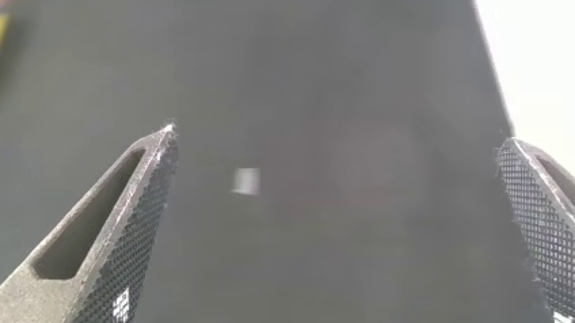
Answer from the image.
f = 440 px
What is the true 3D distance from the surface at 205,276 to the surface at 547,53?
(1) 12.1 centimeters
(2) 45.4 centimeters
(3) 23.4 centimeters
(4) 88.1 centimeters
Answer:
(2)
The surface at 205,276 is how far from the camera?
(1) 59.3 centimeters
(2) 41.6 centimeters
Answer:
(2)
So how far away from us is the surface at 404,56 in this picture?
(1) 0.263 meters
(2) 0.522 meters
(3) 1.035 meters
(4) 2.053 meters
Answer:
(2)
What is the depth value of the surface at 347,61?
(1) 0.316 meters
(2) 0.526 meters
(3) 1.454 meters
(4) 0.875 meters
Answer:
(2)
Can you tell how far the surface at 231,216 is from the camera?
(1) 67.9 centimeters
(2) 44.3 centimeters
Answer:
(2)
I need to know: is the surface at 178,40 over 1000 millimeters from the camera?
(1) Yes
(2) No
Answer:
(2)
